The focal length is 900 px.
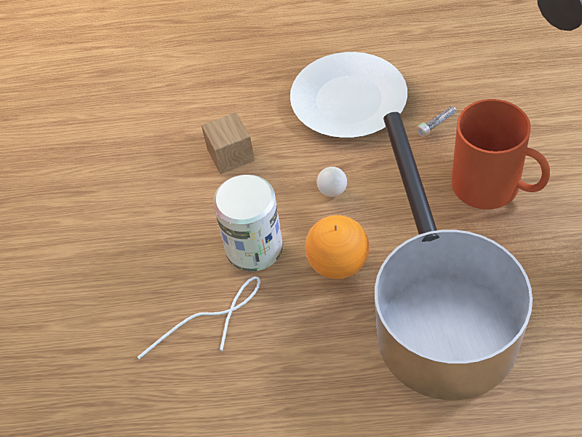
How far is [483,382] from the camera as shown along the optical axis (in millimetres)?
980

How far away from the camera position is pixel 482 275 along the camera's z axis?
3.510 feet

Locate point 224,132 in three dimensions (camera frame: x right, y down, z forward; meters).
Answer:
(-0.089, -0.116, 1.204)

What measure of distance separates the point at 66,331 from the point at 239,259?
0.230 meters

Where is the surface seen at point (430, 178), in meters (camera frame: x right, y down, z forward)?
(0.185, -0.053, 1.193)

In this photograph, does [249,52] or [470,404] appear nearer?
[470,404]

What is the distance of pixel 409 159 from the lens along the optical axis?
107.1cm

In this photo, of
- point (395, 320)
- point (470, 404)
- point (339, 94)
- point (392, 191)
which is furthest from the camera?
point (339, 94)

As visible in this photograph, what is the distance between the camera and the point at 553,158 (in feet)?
3.925

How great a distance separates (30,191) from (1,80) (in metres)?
0.237

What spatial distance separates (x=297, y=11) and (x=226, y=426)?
69.2 cm

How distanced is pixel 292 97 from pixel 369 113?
114 millimetres

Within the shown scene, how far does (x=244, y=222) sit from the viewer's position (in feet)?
3.421

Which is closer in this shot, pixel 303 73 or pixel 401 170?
pixel 401 170

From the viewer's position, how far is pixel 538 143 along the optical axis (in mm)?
1213

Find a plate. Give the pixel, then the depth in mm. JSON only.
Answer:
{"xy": [348, 94], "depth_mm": 1290}

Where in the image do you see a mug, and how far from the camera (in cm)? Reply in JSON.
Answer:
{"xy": [493, 170], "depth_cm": 109.1}

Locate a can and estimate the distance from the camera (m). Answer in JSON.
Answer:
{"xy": [249, 222], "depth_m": 1.043}

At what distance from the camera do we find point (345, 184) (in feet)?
3.835

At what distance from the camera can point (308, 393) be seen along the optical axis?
3.366 feet

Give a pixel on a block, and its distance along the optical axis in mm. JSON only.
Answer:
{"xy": [228, 143], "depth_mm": 1192}
